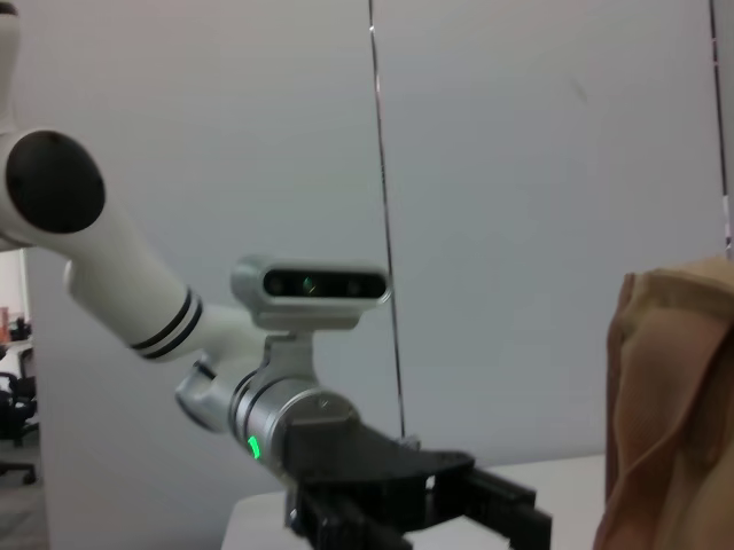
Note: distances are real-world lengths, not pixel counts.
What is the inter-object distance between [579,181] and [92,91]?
560 mm

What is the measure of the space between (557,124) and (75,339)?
0.60 m

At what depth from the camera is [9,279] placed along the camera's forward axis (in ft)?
9.22

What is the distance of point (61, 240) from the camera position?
0.39 m

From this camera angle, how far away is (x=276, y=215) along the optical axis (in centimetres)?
79.3

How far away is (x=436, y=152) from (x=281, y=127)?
0.590ft

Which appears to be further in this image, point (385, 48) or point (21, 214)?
point (385, 48)

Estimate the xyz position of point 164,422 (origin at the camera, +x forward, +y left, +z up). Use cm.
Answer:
(78.6, 23.6, -16.4)

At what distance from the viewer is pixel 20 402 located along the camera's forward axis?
3.08 m

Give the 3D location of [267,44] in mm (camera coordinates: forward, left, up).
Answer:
(787, 121, 262)

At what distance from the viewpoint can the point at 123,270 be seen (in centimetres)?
42.4

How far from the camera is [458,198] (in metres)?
0.81

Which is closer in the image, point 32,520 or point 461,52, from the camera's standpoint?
point 461,52

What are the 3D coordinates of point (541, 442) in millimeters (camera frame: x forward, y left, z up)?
(823, -197, -196)

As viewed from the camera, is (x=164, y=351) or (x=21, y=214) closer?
(x=21, y=214)

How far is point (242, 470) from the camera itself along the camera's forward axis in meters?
0.79

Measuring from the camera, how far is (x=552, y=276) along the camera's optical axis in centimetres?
81.7

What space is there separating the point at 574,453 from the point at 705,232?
11.95 inches

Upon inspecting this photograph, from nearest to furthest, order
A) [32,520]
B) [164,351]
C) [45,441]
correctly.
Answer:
[164,351] < [45,441] < [32,520]

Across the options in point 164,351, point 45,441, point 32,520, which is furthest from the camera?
point 32,520

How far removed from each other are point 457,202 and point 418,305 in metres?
0.13

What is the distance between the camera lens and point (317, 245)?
0.80 m

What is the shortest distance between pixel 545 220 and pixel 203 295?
0.40 meters
